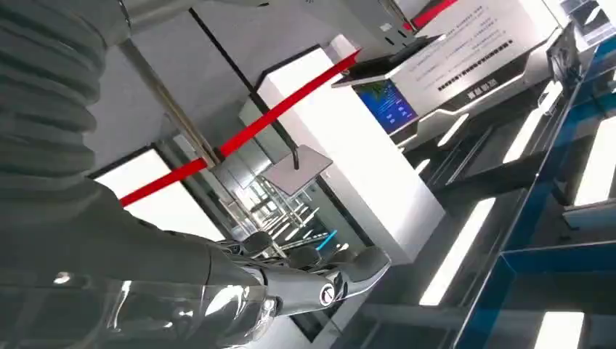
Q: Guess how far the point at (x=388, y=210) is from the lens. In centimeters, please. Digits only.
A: 353.0
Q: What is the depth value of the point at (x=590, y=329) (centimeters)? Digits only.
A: 162.4
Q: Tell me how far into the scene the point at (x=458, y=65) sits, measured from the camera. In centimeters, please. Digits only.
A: 593.9
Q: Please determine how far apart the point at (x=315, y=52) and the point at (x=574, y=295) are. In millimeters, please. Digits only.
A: 3124
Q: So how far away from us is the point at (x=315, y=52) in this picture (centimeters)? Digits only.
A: 357.4
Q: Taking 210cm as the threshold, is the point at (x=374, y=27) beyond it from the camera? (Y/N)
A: N.
